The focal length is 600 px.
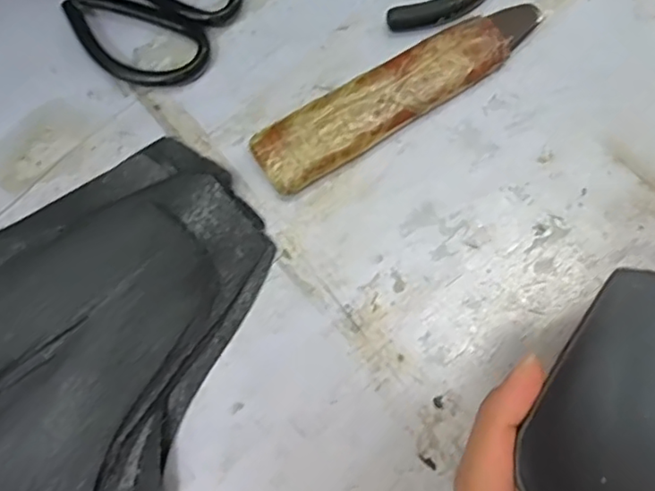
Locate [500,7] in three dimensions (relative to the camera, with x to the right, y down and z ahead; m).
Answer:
(0.112, -0.152, 0.361)

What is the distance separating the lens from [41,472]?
0.978ft

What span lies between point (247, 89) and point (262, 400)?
0.587 ft

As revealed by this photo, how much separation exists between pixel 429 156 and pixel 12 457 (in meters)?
0.258

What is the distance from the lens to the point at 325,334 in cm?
32.0

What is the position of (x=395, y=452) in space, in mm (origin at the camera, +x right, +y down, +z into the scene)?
(36, 103, 305)

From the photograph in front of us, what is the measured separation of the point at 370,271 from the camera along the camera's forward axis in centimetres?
32.7

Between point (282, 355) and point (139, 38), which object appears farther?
point (139, 38)

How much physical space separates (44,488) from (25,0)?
11.00 inches

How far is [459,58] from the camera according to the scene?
33.5 cm

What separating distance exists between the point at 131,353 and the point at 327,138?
5.88 inches

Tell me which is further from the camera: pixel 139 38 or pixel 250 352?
pixel 139 38

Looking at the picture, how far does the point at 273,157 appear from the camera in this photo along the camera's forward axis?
1.081ft

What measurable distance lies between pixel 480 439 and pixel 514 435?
0.011 m

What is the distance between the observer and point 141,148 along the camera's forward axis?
35.1 cm

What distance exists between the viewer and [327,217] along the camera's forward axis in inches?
13.21

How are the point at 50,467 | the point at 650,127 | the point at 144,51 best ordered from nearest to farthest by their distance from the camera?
the point at 50,467, the point at 650,127, the point at 144,51

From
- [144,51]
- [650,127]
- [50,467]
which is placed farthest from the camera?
[144,51]

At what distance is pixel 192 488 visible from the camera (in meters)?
0.308

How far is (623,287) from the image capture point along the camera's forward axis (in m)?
0.221

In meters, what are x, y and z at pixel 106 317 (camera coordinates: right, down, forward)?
(-0.109, 0.035, 0.313)

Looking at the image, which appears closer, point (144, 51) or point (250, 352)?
point (250, 352)

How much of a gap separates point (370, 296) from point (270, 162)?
92 millimetres
